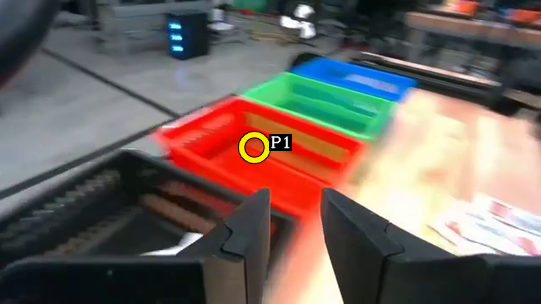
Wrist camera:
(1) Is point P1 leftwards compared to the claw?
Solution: yes
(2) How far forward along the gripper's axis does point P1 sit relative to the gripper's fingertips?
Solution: about 20.1 cm
